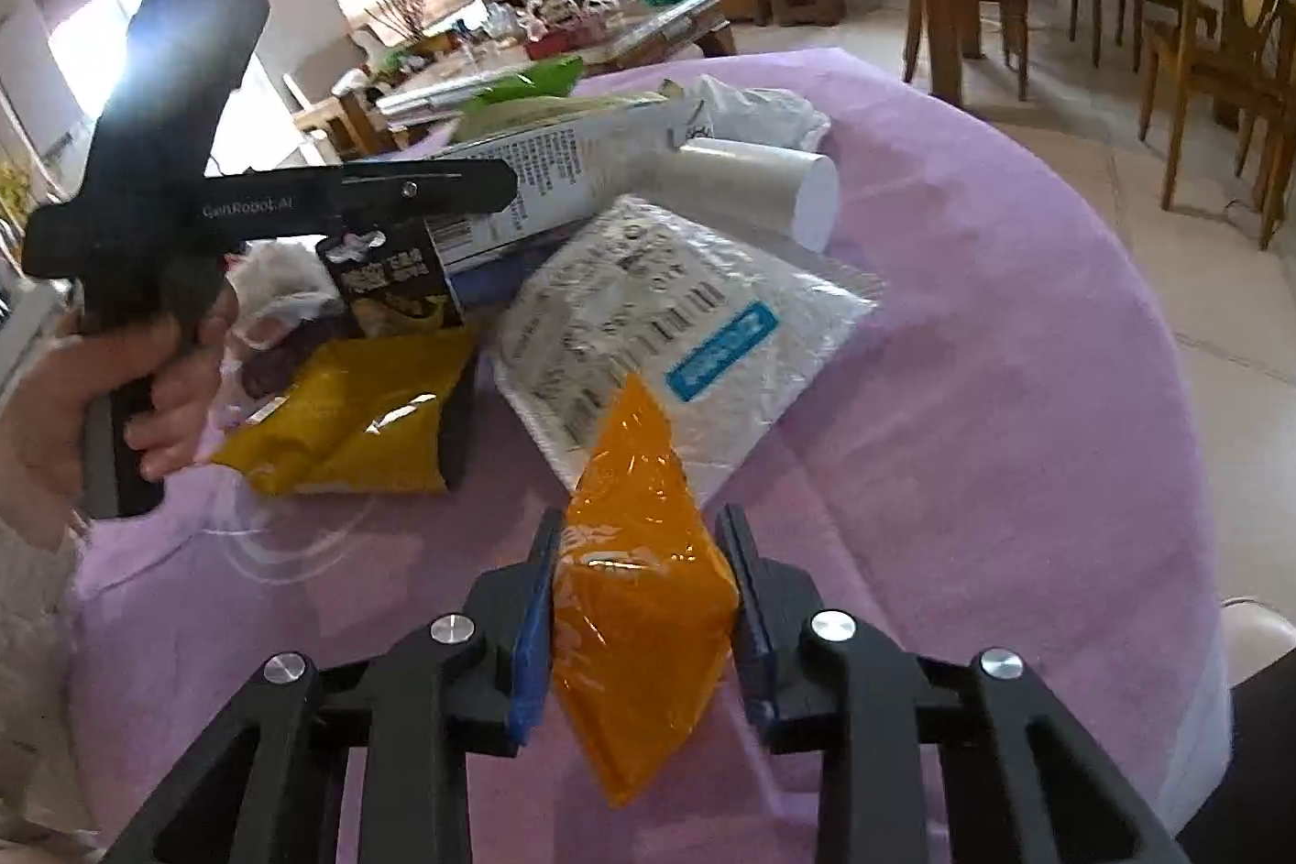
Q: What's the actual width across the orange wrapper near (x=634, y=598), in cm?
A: 3.1 centimetres
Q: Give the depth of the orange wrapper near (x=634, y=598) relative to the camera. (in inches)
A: 3.4 inches
